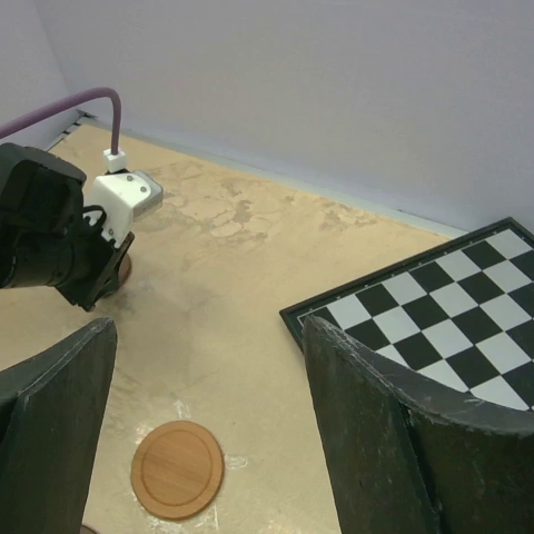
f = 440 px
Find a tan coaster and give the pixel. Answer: column 176, row 468
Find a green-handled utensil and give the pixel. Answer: green-handled utensil not found
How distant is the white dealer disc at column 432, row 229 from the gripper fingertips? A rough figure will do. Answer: white dealer disc not found
